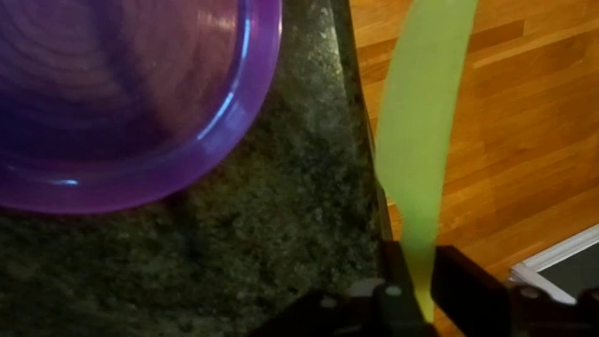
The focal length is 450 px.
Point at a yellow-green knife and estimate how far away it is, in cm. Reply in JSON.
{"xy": [423, 81], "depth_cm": 14.2}
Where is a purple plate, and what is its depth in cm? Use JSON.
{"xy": [100, 92], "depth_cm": 22.1}
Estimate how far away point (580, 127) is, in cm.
150.0
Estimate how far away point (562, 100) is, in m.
1.418
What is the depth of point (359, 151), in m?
0.296
